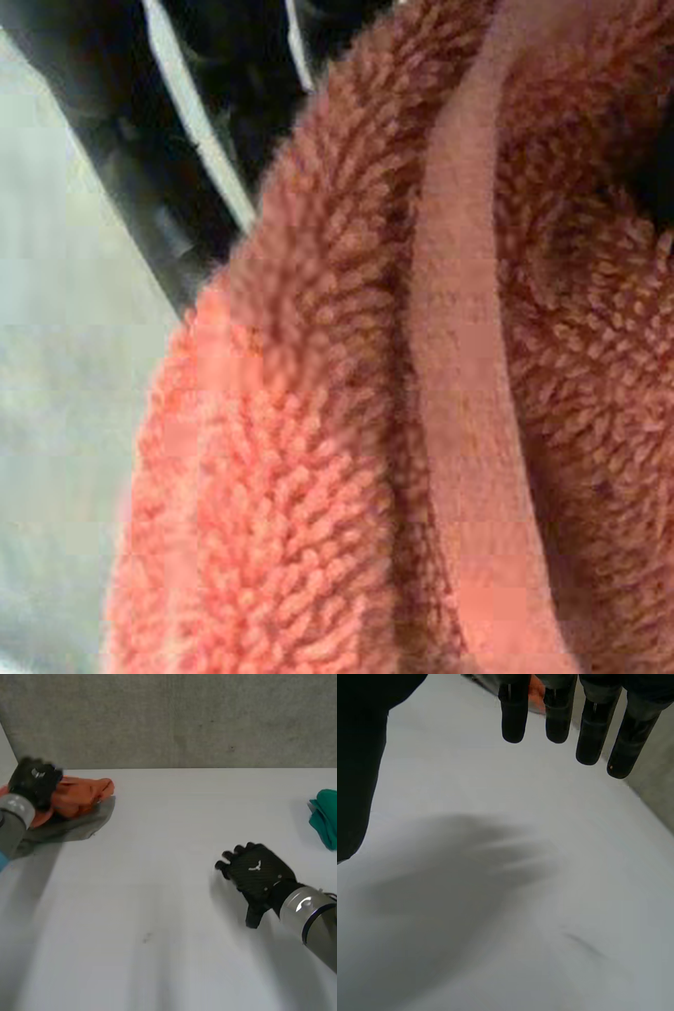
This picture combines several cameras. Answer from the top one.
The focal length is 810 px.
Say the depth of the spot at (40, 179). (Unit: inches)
Looks like 19.6 in.
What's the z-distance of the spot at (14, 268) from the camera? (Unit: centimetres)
About 50.1 cm from the camera.
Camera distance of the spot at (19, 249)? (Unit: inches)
19.7 in from the camera.
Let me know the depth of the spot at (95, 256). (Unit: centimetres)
It's 50.4 cm away.
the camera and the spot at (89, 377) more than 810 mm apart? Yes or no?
No.
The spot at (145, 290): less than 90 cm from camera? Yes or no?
Yes.
